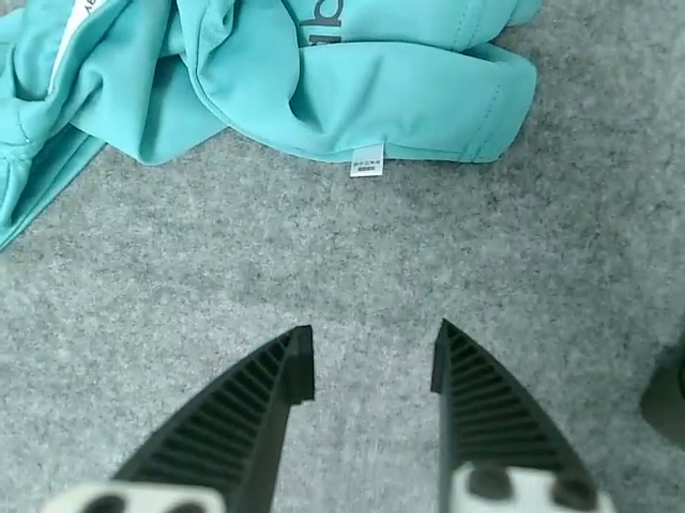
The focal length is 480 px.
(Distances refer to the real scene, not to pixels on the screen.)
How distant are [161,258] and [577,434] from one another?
0.685 ft

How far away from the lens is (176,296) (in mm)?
226

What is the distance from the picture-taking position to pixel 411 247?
8.55 inches

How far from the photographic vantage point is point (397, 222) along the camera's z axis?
0.216 m

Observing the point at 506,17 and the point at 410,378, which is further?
the point at 410,378

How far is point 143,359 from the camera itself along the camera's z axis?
9.15 inches

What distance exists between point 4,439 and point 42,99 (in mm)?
168

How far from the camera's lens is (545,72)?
0.686 feet

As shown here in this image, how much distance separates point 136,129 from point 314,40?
0.078 meters

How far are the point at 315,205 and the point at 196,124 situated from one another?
0.199 feet

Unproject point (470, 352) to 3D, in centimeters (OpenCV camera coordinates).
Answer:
(3.1, 2.3, 11.6)

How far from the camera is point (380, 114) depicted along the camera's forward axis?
192 mm

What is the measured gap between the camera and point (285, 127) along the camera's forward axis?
0.590 feet

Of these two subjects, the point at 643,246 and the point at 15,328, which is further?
the point at 15,328

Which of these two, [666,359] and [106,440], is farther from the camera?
[106,440]

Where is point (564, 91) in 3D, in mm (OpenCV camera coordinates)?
(96, -72, 209)

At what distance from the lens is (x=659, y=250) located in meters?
0.213
